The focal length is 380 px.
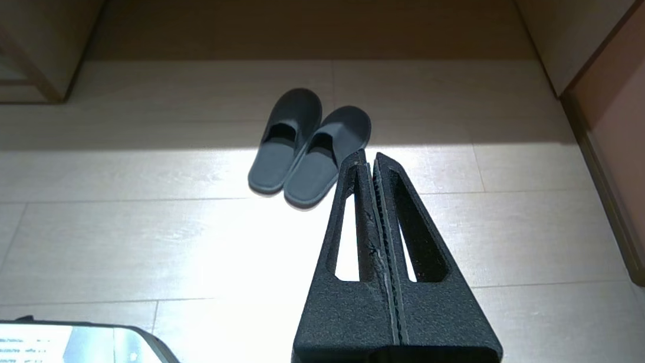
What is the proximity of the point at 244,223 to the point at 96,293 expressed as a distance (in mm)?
280

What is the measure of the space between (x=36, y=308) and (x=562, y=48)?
3.968 ft

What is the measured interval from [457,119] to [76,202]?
0.83 metres

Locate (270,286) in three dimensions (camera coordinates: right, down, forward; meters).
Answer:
(-0.094, 0.189, 0.694)

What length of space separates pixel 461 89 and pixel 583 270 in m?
0.48

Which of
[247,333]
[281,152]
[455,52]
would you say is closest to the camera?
[247,333]

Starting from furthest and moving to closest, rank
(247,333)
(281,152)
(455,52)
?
1. (455,52)
2. (281,152)
3. (247,333)

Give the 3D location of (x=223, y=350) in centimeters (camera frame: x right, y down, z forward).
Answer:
(-16.4, 28.2, 64.2)

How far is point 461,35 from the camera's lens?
3.305ft

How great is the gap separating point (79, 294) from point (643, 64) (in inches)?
43.68

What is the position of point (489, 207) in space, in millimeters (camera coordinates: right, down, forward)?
(346, 53, 767)

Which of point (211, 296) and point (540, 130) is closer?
point (211, 296)

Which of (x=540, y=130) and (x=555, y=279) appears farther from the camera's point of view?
(x=540, y=130)

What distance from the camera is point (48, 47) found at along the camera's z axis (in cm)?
82.8

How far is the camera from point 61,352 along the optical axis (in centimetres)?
41.3

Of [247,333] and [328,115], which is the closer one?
[247,333]

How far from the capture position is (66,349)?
1.360 ft

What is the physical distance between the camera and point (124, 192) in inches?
30.78

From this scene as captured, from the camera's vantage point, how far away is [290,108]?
0.82 metres

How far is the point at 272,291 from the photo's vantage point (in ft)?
2.26

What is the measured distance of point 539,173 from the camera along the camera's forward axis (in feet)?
2.64

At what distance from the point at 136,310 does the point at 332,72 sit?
0.66 metres

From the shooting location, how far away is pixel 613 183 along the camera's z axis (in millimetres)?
753
